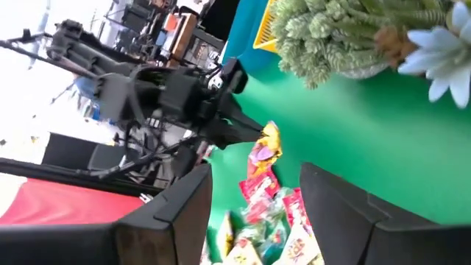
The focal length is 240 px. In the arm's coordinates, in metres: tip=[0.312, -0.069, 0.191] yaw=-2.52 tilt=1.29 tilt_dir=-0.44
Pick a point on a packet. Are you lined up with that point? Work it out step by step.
Packet: pixel (266, 153)
Going straight down, the gripper lands at: (459, 233)
Error right in the image ≈ -0.104 m
Error up in the image ≈ 0.097 m
Image right, in the arm's axes = (cos(yaw), sin(yaw)) = (cos(-2.52), sin(-2.52)) = (-0.813, -0.582)
Image up, in the arm's axes = (-sin(yaw), cos(yaw)) = (0.582, -0.813)
Move = error right × image right + error up × image up = -0.104 × (-0.813, -0.582) + 0.097 × (0.582, -0.813) = (0.141, -0.018) m
Goal = tip + move = (0.312, -0.069) + (0.141, -0.018) = (0.453, -0.087) m
Length of the move = √(0.141² + (-0.018)²) = 0.142 m
Lined up (within 0.02 m)? 0.142 ≥ 0.02, so no
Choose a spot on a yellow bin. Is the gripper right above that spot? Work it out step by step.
Yellow bin: pixel (263, 43)
Going straight down, the gripper lands at: (459, 233)
Error right in the image ≈ -0.115 m
Error up in the image ≈ 0.353 m
Image right, in the arm's axes = (cos(yaw), sin(yaw)) = (cos(-2.52), sin(-2.52)) = (-0.813, -0.582)
Image up, in the arm's axes = (-sin(yaw), cos(yaw)) = (0.582, -0.813)
Move = error right × image right + error up × image up = -0.115 × (-0.813, -0.582) + 0.353 × (0.582, -0.813) = (0.299, -0.220) m
Goal = tip + move = (0.312, -0.069) + (0.299, -0.220) = (0.611, -0.289) m
Length of the move = √(0.299² + (-0.220)²) = 0.371 m
Lined up (within 0.02 m)? 0.371 ≥ 0.02, so no
